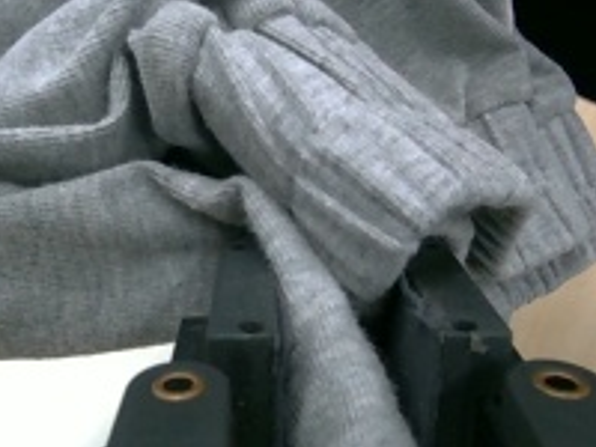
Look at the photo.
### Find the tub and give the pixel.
No tub in view.

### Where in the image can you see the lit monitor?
Not found.

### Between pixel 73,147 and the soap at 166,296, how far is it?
Soap not found.

